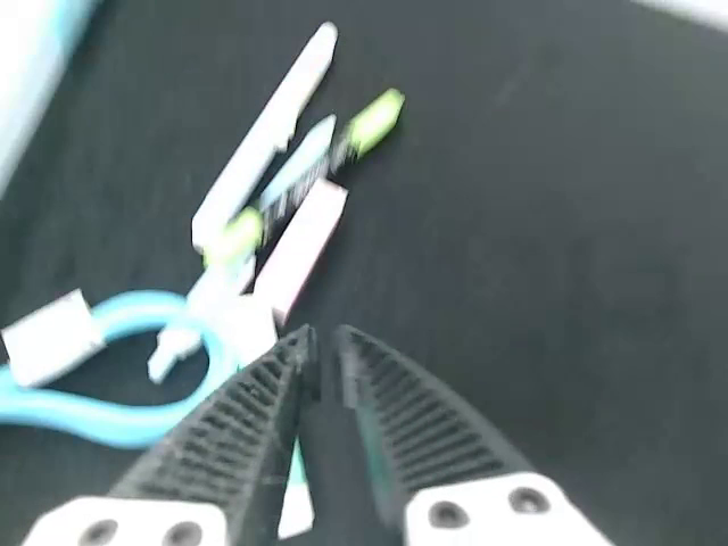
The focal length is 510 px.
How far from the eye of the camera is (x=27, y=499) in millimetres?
167

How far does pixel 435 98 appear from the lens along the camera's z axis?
28.9 cm

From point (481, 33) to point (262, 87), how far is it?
0.489 feet

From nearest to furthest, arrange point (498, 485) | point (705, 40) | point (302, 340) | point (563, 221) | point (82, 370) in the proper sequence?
1. point (498, 485)
2. point (302, 340)
3. point (82, 370)
4. point (563, 221)
5. point (705, 40)

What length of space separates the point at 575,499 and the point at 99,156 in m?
0.25

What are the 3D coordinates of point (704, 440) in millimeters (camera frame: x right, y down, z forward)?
(151, 77, 235)

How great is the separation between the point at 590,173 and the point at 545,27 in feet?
0.38

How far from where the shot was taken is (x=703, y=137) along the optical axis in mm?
331

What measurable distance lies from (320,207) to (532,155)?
133 mm

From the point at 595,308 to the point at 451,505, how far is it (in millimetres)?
201

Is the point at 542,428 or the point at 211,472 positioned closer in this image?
the point at 211,472

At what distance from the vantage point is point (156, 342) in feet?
0.65

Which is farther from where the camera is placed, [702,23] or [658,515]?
[702,23]

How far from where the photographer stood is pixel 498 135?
28.9 cm

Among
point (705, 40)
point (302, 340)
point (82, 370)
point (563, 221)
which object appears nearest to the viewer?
point (302, 340)

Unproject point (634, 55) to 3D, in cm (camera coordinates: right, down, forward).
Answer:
(17.7, -14.9, 35.2)

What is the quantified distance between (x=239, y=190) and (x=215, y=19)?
109 mm

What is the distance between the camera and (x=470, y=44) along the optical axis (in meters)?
0.32

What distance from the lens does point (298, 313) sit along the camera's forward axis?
214 millimetres

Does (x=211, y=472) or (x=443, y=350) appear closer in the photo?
(x=211, y=472)

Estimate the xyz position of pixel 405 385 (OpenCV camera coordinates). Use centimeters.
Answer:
(0.7, 2.4, 10.8)

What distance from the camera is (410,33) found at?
0.30m

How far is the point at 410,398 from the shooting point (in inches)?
4.09
